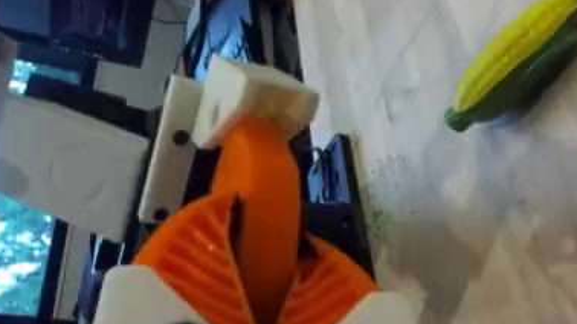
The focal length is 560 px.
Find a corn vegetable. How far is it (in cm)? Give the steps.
Position in the image: (524, 52)
Opposite edges: (494, 37), (547, 87)
Size in the image = sqrt((547 - 494)**2 + (87 - 37)**2) = 73 px
Actual size ~ 3.9 cm
Depth = focal length * actual size / size in the image = 560 * 3.9 / 73 = 29.9 cm
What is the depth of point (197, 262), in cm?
17.5
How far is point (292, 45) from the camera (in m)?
0.710
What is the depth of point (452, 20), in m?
0.385
